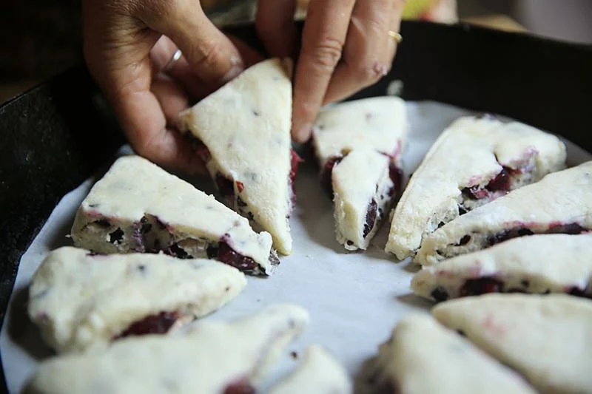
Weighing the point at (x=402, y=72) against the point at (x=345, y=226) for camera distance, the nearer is the point at (x=345, y=226).
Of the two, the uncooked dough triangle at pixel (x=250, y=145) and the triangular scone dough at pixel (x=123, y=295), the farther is the uncooked dough triangle.
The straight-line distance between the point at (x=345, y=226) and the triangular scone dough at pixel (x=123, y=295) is 11.6 cm.
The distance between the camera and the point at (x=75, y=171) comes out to 48.2 cm.
